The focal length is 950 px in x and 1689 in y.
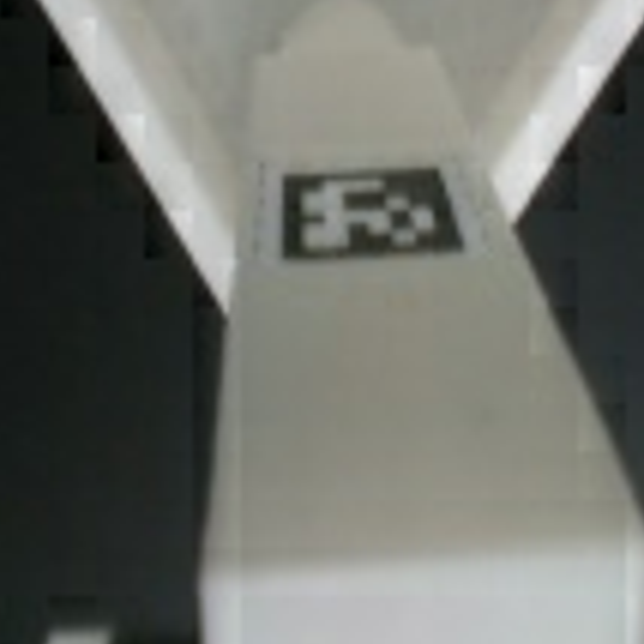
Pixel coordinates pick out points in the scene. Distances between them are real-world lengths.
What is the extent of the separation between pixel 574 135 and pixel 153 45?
0.087m

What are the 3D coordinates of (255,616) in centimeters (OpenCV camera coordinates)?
(-0.5, 1.1, 6.7)

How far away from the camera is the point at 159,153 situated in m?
0.177

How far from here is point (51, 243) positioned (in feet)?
0.676

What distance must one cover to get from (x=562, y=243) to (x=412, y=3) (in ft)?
0.143

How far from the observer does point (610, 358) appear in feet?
0.667

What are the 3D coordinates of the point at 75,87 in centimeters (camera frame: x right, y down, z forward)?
(-5.2, -2.8, 19.9)

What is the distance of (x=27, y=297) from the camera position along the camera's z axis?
0.683 feet

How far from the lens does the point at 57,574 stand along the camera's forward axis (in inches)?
8.66

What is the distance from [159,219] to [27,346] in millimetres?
34

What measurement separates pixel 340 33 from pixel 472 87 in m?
0.028

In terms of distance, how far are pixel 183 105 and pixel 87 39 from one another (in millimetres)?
21

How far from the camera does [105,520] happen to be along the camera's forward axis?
21.7cm

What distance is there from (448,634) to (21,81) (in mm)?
156

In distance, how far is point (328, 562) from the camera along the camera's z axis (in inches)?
2.63

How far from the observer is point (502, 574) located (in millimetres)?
67

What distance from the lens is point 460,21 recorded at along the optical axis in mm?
190

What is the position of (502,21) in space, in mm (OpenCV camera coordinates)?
(36, -34, 189)
